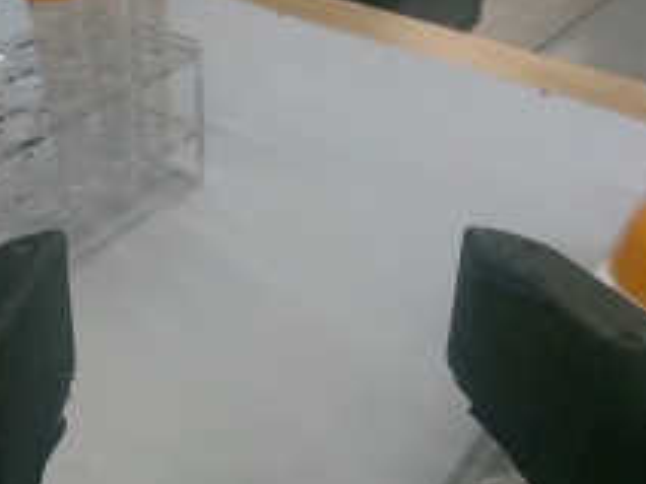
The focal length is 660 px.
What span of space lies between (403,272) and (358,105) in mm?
148

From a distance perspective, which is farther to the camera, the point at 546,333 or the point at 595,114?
the point at 595,114

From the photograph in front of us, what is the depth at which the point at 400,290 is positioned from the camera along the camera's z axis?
28.8 cm

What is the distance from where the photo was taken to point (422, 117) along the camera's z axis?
404mm

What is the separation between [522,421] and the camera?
9.1 cm

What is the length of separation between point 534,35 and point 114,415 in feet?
7.637

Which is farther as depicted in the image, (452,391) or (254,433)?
(452,391)

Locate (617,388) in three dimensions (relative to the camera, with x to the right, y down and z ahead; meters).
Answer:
(0.032, 0.016, 0.077)

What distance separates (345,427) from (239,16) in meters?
0.364

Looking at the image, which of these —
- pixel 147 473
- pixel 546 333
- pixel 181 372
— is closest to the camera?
pixel 546 333

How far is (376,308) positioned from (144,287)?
9.7 centimetres

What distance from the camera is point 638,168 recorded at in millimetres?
376

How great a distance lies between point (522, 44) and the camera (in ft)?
7.366

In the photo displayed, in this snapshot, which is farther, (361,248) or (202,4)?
(202,4)

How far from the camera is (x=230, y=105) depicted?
40.0 centimetres

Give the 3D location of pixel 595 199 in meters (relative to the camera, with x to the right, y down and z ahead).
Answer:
(0.131, -0.020, 0.352)

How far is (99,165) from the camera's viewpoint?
274 millimetres

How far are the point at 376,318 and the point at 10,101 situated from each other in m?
0.170

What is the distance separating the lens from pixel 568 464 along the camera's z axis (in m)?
0.082

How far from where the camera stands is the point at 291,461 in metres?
0.218

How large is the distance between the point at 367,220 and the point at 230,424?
5.21 inches

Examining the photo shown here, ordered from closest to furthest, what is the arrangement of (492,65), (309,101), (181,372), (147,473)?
(147,473), (181,372), (309,101), (492,65)

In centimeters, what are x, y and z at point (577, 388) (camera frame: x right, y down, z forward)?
(2.9, 1.7, 8.1)
